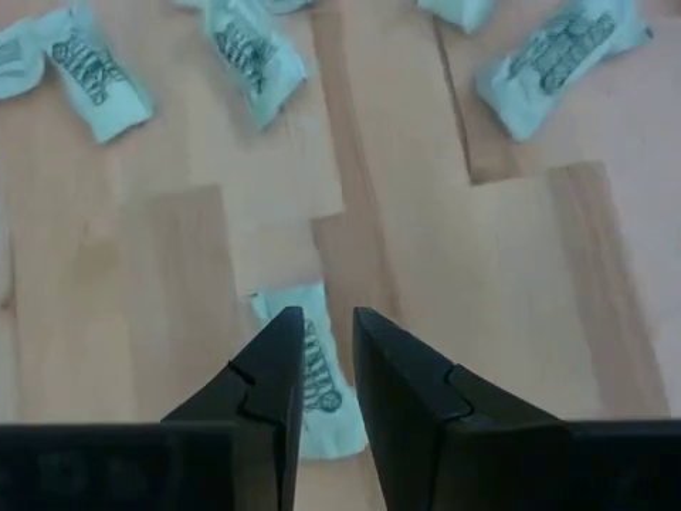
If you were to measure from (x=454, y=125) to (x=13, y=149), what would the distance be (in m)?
0.171

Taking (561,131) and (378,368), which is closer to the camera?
(378,368)

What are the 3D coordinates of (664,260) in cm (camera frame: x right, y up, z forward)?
(10.3, -0.2, 15.8)

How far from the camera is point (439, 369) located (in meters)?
0.078

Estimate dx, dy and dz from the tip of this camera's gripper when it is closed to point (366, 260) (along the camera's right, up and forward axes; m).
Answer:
(0.009, 0.016, 0.052)

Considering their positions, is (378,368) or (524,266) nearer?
(378,368)

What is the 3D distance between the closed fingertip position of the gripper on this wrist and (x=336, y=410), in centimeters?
5.4

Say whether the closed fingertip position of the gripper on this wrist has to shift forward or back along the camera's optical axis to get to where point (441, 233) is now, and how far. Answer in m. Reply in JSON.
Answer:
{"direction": "forward", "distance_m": 0.052}

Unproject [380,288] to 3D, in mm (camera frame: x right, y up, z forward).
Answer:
(13, -11, 161)

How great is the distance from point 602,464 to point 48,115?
20.6 centimetres

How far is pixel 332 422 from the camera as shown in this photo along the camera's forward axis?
0.500ft

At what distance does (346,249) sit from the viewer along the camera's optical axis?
6.41 inches

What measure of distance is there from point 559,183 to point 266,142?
0.335ft

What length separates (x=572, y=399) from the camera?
15.5cm

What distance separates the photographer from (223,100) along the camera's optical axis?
0.560 ft

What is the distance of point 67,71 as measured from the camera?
0.550 feet

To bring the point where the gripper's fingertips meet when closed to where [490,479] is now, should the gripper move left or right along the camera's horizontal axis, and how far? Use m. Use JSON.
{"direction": "right", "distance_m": 0.018}

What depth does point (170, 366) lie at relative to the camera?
161 mm

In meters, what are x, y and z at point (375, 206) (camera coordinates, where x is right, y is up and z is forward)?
(0.012, 0.017, 0.164)

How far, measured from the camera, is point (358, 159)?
0.166 metres

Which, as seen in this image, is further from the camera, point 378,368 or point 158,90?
point 158,90

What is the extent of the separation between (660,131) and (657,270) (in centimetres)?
4.6

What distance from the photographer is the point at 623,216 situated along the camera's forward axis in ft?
0.526

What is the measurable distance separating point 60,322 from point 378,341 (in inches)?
5.28

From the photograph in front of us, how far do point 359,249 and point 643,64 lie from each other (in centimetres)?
11.4
